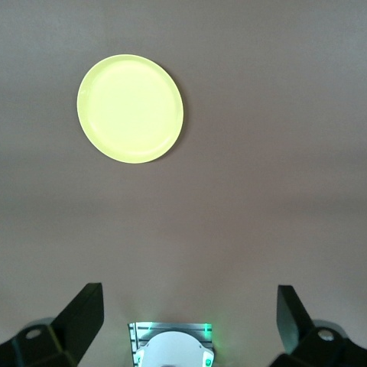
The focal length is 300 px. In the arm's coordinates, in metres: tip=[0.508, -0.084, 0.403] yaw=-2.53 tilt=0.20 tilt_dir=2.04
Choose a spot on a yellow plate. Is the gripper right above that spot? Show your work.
Yellow plate: at (131, 107)
Going straight down, the gripper lands at: (210, 149)
Offset right in the picture ~ -0.141 m
Offset up in the picture ~ 0.078 m
Picture right, in the arm's axes = (cos(yaw), sin(yaw)) = (cos(-2.53), sin(-2.53)) = (-0.819, -0.574)
Picture up, in the arm's axes = (-sin(yaw), cos(yaw)) = (0.574, -0.819)
Move = offset right * picture right + offset up * picture up = -0.141 * (-0.819, -0.574) + 0.078 * (0.574, -0.819) = (0.160, 0.017) m
New position = tip + move = (0.508, -0.084) + (0.160, 0.017) = (0.668, -0.067) m
Distance to move = sqrt(0.160**2 + 0.017**2) = 0.161 m
Lined up (within 0.02 m)? 0.161 >= 0.02, so no
